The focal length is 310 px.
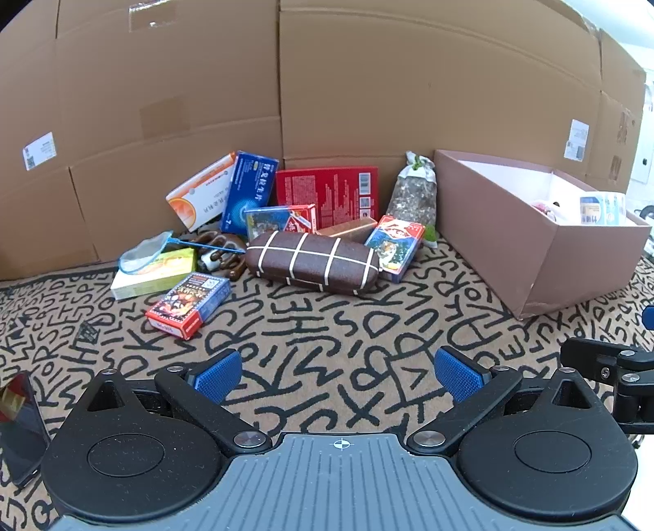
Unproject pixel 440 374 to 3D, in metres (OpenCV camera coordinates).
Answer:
(0.045, 0.043, 0.126)

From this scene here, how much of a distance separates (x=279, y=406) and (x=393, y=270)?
198mm

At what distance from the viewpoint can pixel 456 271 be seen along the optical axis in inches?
14.56

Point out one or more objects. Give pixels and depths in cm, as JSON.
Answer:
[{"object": "playing-card box", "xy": [189, 304], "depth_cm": 29.0}]

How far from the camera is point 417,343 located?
268 millimetres

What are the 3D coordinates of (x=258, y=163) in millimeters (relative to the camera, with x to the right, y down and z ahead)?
(-103, -145, 363)

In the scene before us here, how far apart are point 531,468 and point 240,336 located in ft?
0.89

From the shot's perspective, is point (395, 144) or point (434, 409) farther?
point (395, 144)

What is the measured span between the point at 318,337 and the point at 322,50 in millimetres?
350

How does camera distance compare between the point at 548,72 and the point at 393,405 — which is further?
the point at 548,72

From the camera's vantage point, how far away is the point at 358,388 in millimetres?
229

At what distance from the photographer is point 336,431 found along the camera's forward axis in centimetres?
19.6

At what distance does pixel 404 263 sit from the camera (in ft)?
1.14

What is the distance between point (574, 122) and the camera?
42.4 centimetres

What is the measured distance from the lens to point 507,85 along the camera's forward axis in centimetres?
37.1

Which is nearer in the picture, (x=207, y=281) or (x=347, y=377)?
(x=347, y=377)

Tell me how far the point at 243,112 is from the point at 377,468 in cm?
41.1

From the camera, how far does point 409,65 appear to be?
342mm
